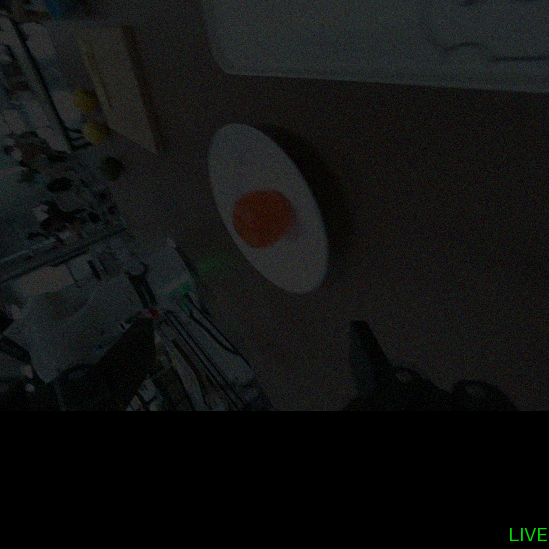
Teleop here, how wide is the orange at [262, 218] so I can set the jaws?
0.074 m
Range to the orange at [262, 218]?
0.383 m
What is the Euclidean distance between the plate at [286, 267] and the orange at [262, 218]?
0.090 m
